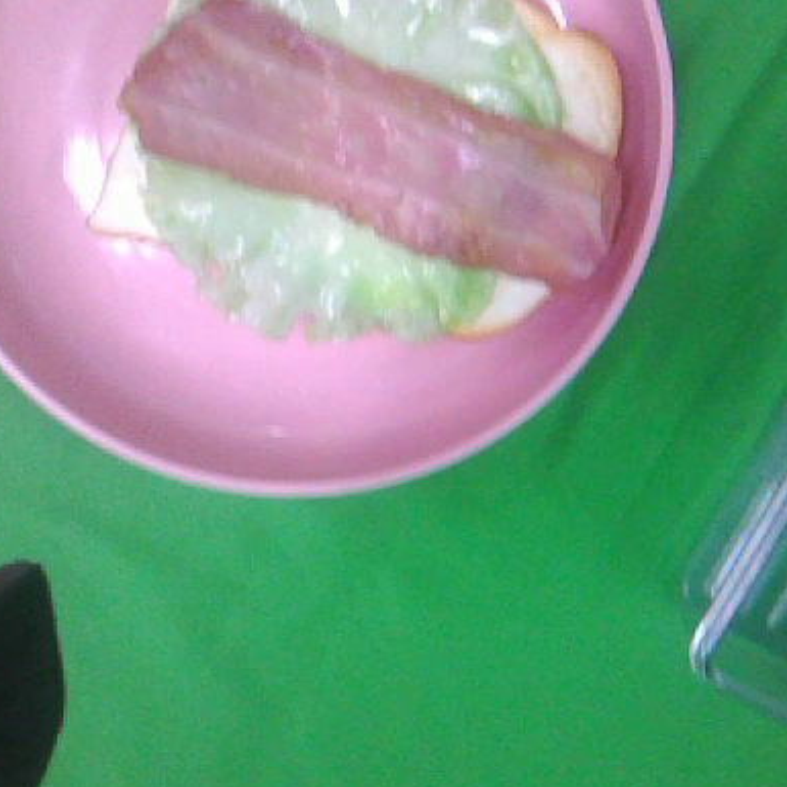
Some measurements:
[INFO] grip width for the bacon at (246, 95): 4.0 centimeters
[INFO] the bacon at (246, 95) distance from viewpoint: 27.3 centimeters
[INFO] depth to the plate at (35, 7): 28.6 centimeters
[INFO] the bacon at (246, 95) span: 13.4 centimeters
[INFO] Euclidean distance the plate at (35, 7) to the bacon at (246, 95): 6.7 centimeters
